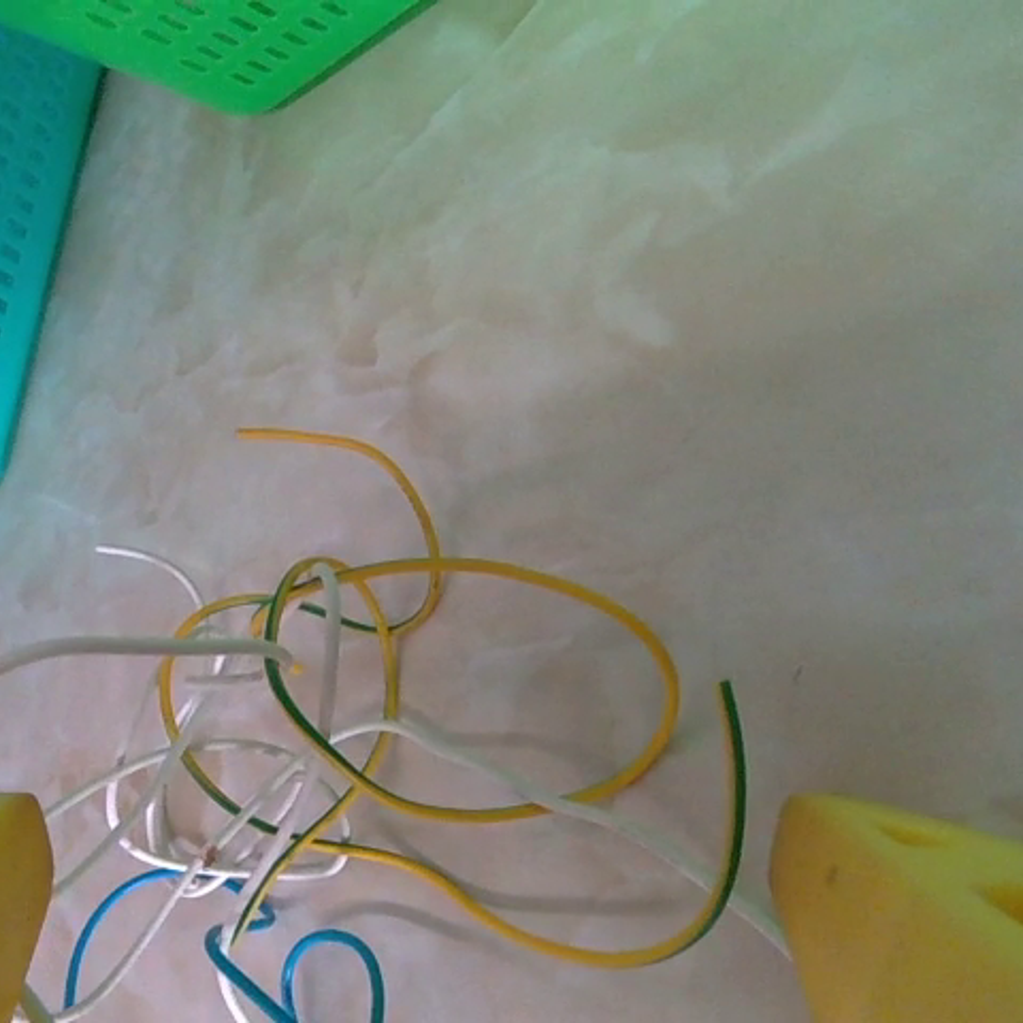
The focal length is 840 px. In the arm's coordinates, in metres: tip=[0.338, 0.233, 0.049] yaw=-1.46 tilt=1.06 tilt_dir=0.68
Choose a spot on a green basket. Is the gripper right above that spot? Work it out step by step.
Green basket: at (239, 54)
Spot straight below the gripper: (605, 838)
Error right in the picture: about -0.066 m
Error up in the picture: about 0.183 m
Picture right, in the arm's axes = (cos(yaw), sin(yaw)) = (cos(-1.46), sin(-1.46)) = (0.111, -0.994)
Picture up, in the arm's axes = (-sin(yaw), cos(yaw)) = (0.994, 0.111)
Move = error right * picture right + error up * picture up = -0.066 * (0.111, -0.994) + 0.183 * (0.994, 0.111) = (0.175, 0.086) m
Target = tip + move = (0.338, 0.233) + (0.175, 0.086) = (0.513, 0.319) m
Length of the move = sqrt(0.175^2 + 0.086^2) = 0.195 m
Lined up (within 0.02 m)? 0.195 >= 0.02, so no
